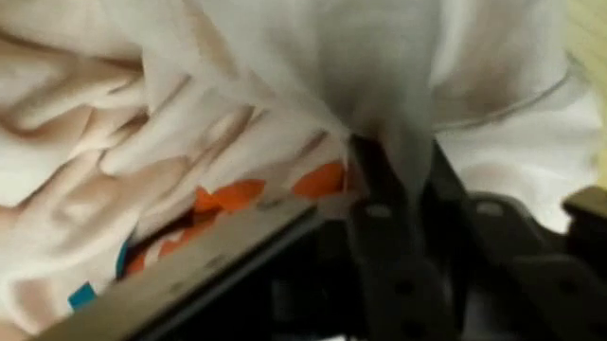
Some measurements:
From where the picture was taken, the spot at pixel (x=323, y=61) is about 17 cm away.
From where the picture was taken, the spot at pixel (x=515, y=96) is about 19 cm away.
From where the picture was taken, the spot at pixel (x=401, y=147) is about 16 cm away.
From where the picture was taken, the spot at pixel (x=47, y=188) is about 22 cm away.
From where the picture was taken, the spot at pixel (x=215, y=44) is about 19 cm away.
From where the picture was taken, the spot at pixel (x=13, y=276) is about 22 cm away.
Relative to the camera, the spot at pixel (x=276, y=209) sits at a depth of 12 cm.
